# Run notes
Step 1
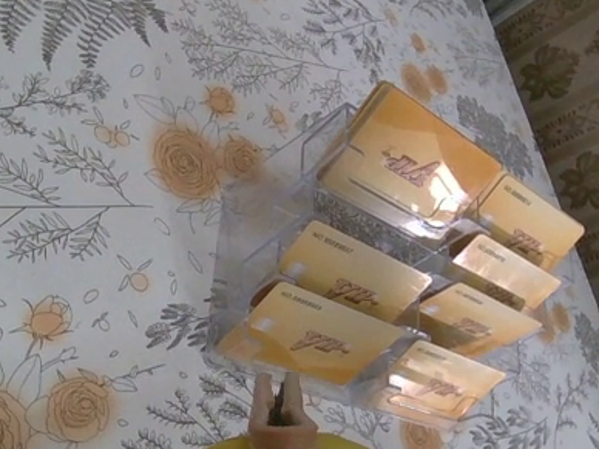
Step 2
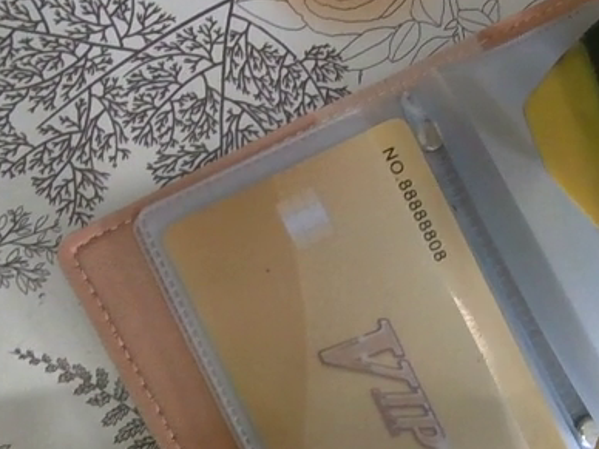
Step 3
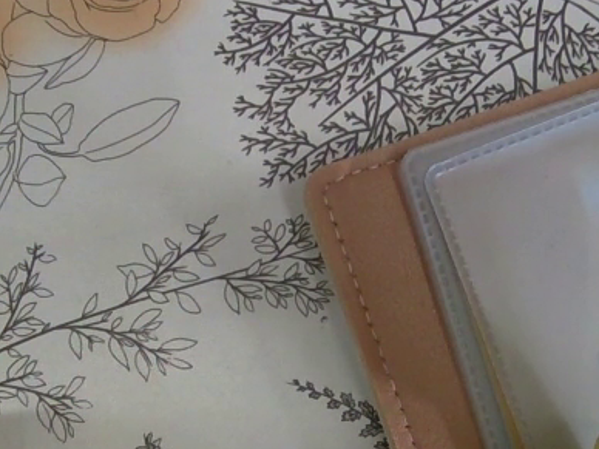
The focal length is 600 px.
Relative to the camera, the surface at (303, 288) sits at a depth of 4.2 inches.
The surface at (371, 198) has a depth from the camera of 4.2 inches.
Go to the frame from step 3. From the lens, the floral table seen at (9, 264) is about 4.3 inches away.
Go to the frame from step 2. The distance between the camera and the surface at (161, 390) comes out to 4.7 inches.
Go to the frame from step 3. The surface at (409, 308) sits 4.1 inches from the camera.
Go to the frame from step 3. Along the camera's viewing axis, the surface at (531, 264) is 4.2 inches out.
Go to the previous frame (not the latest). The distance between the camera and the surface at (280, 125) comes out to 5.2 inches.
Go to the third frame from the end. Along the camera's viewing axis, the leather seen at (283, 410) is 3.3 inches out.
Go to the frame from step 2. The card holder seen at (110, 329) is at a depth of 4.7 inches.
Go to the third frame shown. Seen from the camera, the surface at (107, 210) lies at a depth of 4.3 inches.
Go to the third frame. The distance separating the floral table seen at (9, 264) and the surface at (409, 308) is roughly 2.9 inches.
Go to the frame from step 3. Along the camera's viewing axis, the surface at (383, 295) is 4.1 inches out.
